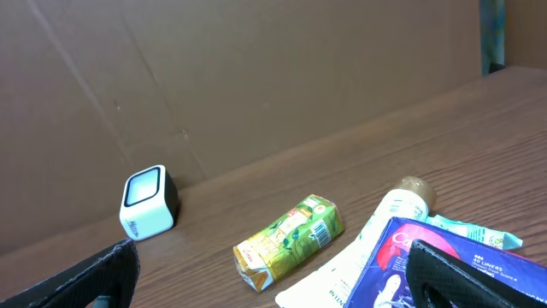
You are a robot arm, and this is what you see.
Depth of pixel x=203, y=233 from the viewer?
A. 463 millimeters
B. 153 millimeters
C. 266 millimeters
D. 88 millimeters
A
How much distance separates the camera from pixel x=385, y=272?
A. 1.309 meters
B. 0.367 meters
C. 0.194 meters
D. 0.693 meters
C
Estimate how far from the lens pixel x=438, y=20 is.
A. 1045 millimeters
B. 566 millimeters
B
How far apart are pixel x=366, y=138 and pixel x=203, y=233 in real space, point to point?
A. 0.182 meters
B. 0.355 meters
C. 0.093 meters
B
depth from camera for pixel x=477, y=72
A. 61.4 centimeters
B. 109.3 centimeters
A
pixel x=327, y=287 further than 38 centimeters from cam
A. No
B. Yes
A
